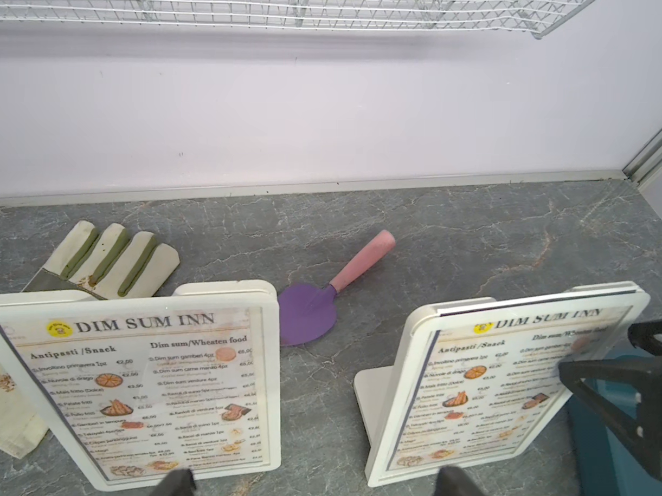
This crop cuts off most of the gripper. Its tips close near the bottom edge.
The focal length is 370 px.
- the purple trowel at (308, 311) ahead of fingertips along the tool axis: 32.6 centimeters
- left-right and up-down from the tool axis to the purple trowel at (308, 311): 0.3 centimeters right and 14.5 centimeters down
